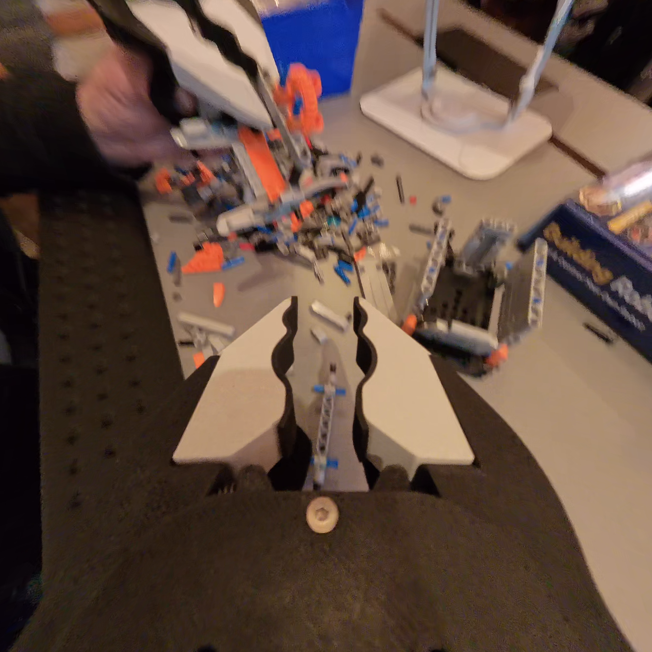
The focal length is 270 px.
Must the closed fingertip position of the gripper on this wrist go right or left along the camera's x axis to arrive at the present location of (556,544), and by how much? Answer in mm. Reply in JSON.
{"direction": "right", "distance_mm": 41}

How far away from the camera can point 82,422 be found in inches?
7.68

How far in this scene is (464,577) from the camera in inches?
1.67

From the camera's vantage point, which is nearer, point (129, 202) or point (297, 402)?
point (297, 402)

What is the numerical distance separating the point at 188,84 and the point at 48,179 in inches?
9.86

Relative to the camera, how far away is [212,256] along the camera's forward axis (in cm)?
27.6

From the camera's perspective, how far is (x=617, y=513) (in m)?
0.184

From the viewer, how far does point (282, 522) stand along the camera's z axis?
4.8cm

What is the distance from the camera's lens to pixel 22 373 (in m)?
0.227

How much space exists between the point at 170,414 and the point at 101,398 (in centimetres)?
18.3

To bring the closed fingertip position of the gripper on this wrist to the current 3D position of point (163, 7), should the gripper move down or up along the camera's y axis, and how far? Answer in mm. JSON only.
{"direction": "up", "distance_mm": 169}

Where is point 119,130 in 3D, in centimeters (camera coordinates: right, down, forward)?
(-17.6, -16.7, 23.4)

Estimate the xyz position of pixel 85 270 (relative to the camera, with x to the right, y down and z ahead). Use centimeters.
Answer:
(-22.2, -5.2, 25.3)

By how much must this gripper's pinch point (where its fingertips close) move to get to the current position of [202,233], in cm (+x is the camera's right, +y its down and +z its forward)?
(-13.1, -8.3, 13.6)

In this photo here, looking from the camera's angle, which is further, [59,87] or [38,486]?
[59,87]

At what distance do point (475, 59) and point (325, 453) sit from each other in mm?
639

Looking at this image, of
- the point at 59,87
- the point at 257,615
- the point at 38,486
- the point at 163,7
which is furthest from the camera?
the point at 59,87

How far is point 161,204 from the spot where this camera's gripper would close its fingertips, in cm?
28.3

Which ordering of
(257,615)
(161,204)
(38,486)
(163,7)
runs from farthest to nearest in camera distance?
1. (161,204)
2. (38,486)
3. (163,7)
4. (257,615)

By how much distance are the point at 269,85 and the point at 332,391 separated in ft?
0.648

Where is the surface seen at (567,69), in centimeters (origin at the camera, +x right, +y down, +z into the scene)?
(38.4, -40.7, 43.5)

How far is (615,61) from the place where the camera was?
138.3 centimetres

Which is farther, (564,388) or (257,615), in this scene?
(564,388)

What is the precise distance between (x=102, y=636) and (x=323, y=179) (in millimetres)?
345

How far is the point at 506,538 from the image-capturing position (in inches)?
1.84

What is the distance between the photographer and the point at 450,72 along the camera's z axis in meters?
0.445

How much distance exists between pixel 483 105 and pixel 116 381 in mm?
549
